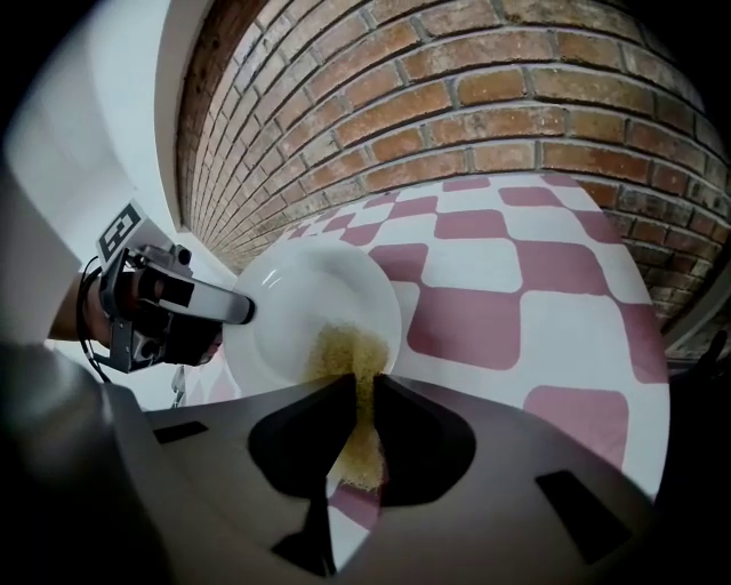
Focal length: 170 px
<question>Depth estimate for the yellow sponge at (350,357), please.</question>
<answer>4.5 in</answer>
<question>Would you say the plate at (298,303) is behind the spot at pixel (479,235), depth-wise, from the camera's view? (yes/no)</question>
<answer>No</answer>
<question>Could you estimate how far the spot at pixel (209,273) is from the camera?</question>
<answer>81.1 in</answer>
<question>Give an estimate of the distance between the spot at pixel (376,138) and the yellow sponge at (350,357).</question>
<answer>14.9 in</answer>
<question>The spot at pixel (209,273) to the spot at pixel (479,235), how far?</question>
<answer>121.1 in</answer>
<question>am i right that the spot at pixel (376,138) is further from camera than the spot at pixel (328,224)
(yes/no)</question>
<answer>No</answer>
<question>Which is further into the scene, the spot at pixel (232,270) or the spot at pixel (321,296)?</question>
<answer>The spot at pixel (232,270)</answer>
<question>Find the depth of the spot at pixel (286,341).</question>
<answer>5.4 in</answer>
